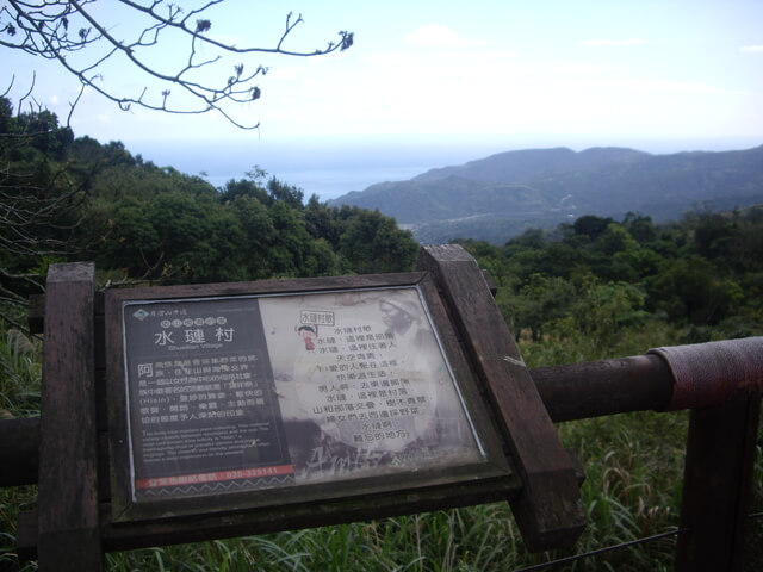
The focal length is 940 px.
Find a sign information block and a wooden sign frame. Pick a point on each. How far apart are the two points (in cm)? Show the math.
Sign information block: pixel (286, 390), depth ≈ 167.7 cm
Wooden sign frame: pixel (320, 490), depth ≈ 156.3 cm
Difference across the image ≈ 16.7 cm
Depth difference = 167.7 − 156.3 = 11.4 cm
Total distance = √(difference across the image² + depth difference²) = √(16.7² + 11.4²) = 20.2 cm
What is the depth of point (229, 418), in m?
1.63
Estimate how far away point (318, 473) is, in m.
1.59
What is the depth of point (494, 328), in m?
1.84
